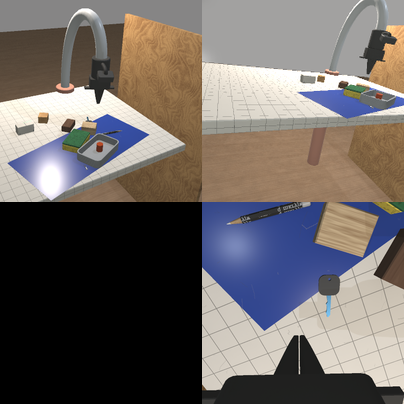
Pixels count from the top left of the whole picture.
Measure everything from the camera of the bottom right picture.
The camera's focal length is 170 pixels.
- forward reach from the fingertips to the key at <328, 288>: 64 millimeters
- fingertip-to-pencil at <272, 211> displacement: Left: 28 millimeters; up: 122 millimeters; forward: 57 millimeters
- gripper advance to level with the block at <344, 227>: 32 millimeters
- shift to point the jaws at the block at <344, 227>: Right: 47 millimeters; up: 104 millimeters
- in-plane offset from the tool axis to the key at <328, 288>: Right: 39 millimeters; up: 32 millimeters
